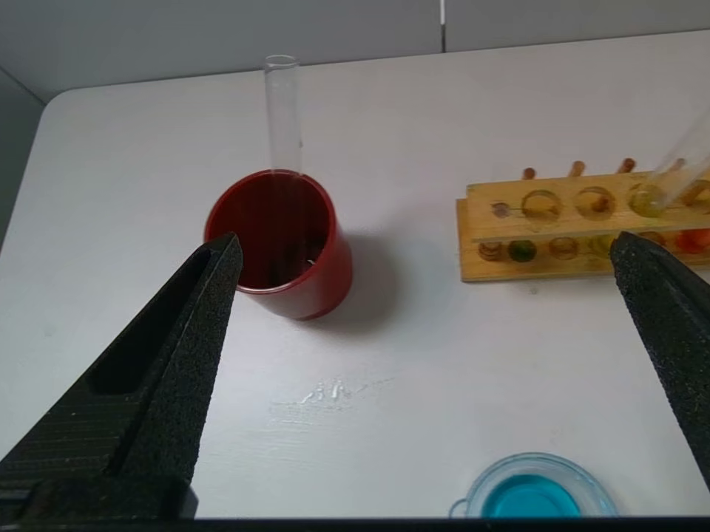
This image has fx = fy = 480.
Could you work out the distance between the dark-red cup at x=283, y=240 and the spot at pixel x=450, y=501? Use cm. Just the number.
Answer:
22
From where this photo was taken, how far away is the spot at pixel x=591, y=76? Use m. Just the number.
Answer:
0.39
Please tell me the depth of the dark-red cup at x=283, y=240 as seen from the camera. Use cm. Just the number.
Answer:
37
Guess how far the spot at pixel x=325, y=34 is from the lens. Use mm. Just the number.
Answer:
415
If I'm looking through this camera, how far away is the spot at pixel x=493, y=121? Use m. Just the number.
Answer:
0.40
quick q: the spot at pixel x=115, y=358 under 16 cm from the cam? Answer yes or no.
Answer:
Yes
